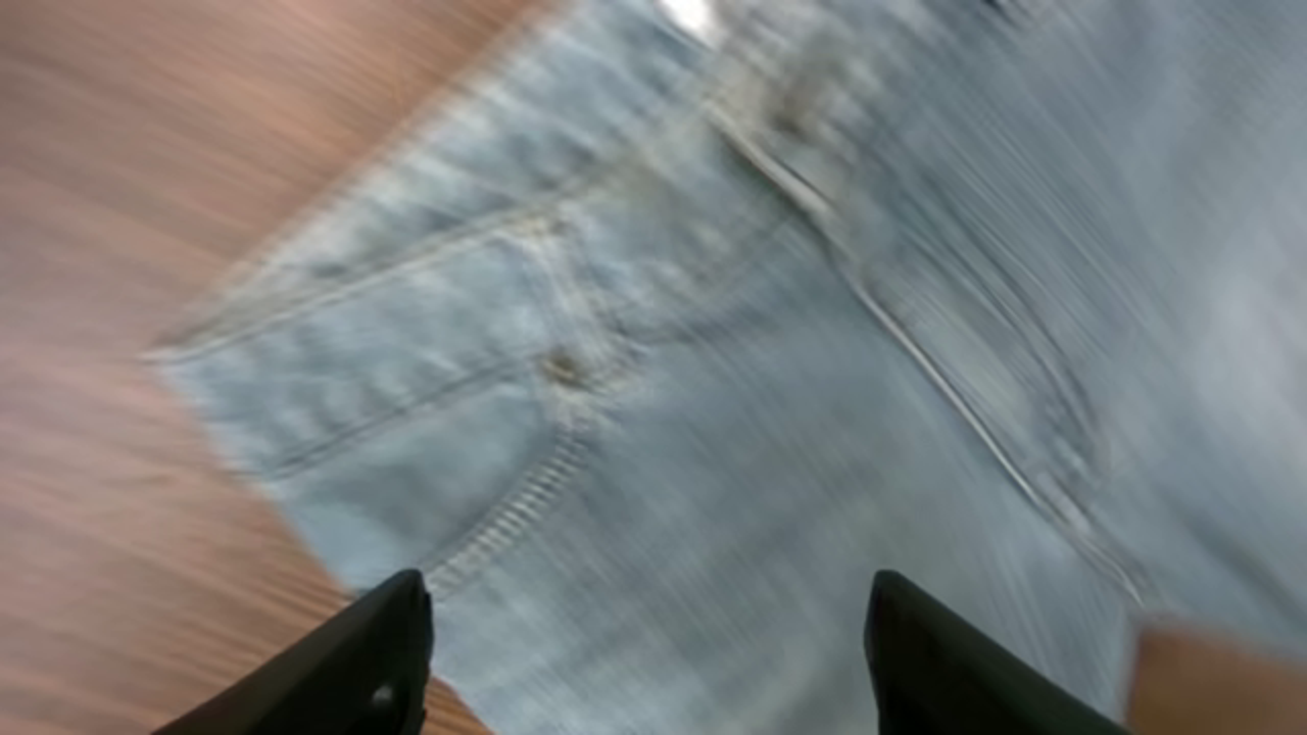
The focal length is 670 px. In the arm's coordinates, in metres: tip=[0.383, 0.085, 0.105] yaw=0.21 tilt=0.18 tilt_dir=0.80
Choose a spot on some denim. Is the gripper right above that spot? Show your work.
Denim: at (779, 309)
Going straight down, the gripper lands at: (594, 345)
Offset right in the image ≈ 0.059 m
Offset up in the image ≈ 0.010 m
Image right, in the arm's axes = (cos(yaw), sin(yaw)) = (cos(0.21), sin(0.21)) = (0.978, 0.208)
Image up, in the arm's axes = (-sin(yaw), cos(yaw)) = (-0.208, 0.978)
Move = offset right * image right + offset up * image up = 0.059 * (0.978, 0.208) + 0.010 * (-0.208, 0.978) = (0.056, 0.022) m
Goal = tip + move = (0.383, 0.085) + (0.056, 0.022) = (0.439, 0.107) m
Distance to move = sqrt(0.056^2 + 0.022^2) = 0.060 m
Lined up (within 0.02 m)? 0.060 >= 0.02, so no
